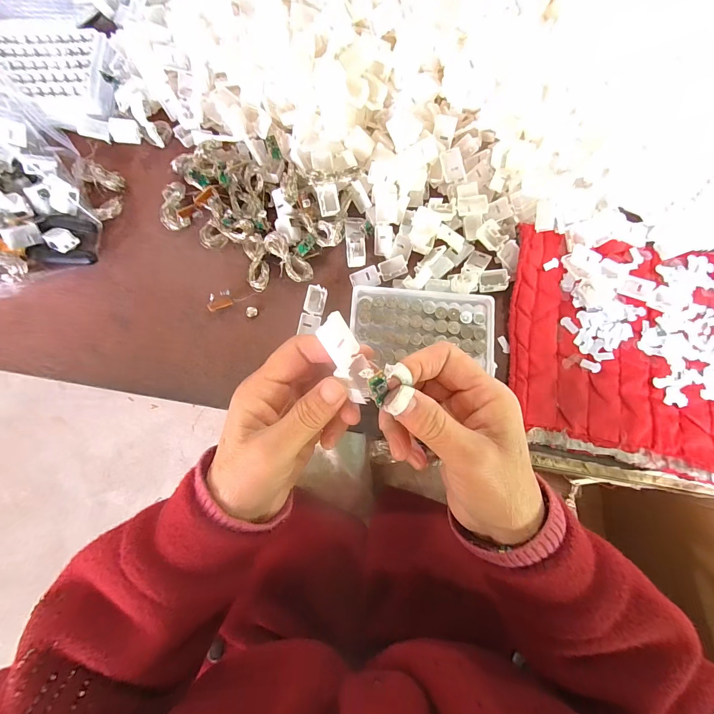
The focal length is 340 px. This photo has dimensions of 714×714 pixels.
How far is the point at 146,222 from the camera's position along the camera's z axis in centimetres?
36.1

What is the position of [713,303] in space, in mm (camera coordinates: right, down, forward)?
(342, -51, 330)

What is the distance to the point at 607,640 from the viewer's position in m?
0.195

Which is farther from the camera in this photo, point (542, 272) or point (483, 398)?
point (542, 272)

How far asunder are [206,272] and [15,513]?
1209 mm

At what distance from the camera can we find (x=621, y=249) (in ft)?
1.114

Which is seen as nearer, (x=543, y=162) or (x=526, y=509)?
(x=526, y=509)

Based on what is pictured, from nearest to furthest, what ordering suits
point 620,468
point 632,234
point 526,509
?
point 526,509 → point 620,468 → point 632,234

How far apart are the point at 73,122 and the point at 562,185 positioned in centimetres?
49.3

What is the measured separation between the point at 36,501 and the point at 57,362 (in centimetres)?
101.8

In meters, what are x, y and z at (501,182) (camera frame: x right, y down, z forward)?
(0.138, -0.166, 0.327)

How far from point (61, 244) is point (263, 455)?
31.8cm

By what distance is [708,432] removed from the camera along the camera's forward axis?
0.309m

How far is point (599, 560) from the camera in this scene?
203 millimetres

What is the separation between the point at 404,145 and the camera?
32.4 centimetres

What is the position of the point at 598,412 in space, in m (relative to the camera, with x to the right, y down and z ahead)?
(0.220, 0.051, 0.313)

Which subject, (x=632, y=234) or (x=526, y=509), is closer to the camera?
(x=526, y=509)

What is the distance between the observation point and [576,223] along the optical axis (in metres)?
0.332

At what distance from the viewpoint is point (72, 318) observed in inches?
13.17

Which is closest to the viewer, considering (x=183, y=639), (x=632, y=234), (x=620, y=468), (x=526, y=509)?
(x=526, y=509)

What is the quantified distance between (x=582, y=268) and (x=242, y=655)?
0.429 m

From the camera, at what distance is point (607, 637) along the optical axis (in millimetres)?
194

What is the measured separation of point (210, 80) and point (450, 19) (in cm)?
23.7
